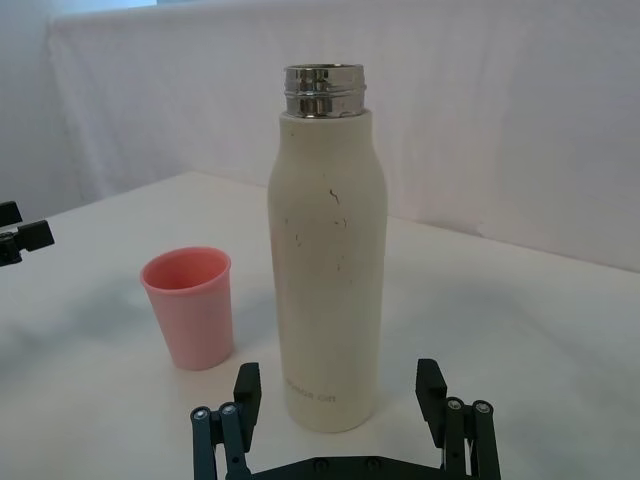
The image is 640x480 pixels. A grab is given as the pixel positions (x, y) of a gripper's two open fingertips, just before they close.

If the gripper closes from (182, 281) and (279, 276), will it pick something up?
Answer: No

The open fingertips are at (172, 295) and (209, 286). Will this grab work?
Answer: No

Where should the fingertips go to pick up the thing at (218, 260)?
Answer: [[134, 310], [247, 285]]

